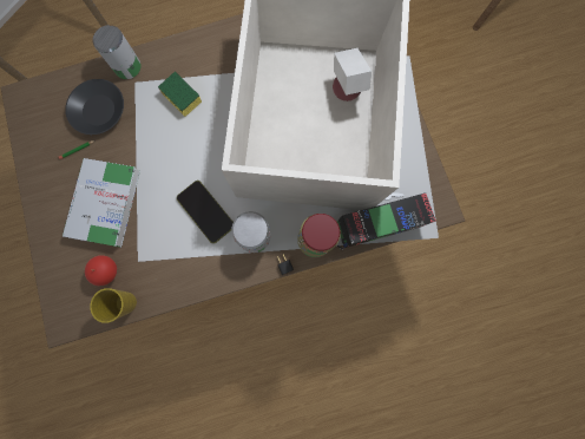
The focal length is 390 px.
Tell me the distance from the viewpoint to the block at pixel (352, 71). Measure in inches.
31 in, roughly.
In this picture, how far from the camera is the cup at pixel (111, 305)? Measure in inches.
Roughly 32 in from the viewpoint.
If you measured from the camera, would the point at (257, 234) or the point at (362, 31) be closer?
The point at (257, 234), I think.
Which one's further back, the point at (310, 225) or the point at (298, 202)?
Looks like the point at (298, 202).
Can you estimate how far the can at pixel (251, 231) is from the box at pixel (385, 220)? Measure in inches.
Around 10 in, point to point.
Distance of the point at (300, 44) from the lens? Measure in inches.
It's roughly 37 in from the lens.
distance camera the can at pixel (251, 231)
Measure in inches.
The can at pixel (251, 231) sits about 30 in away.
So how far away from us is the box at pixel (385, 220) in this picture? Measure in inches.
Estimated at 31 in.
